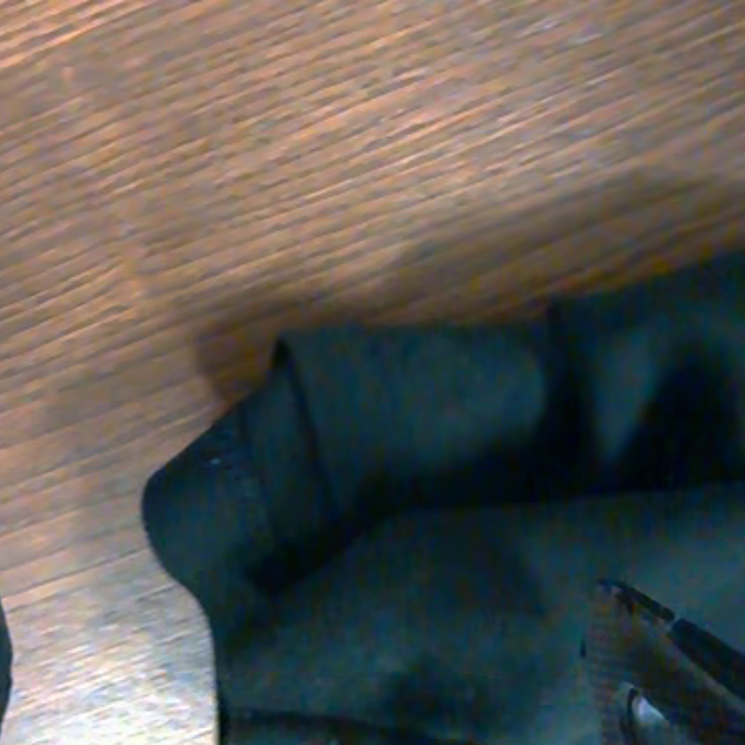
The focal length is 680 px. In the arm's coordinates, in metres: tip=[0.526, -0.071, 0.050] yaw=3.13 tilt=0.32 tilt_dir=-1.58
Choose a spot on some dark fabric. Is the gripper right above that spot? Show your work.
Dark fabric: pixel (689, 439)
Where the gripper would land: (297, 513)
Gap right in the picture ≈ 0.081 m
Gap up in the picture ≈ 0.016 m
Picture right, in the arm's axes = (cos(yaw), sin(yaw)) = (cos(3.13), sin(3.13)) = (-1.000, 0.012)
Picture up, in the arm's axes = (-sin(yaw), cos(yaw)) = (-0.012, -1.000)
Move = gap right · picture right + gap up · picture up = 0.081 · (-1.000, 0.012) + 0.016 · (-0.012, -1.000) = (-0.081, -0.015) m
New position = tip + move = (0.526, -0.071) + (-0.081, -0.015) = (0.445, -0.086) m
Distance to move = √((-0.081)² + (-0.015)²) = 0.082 m
Lined up (within 0.02 m)? 0.082 ≥ 0.02, so no
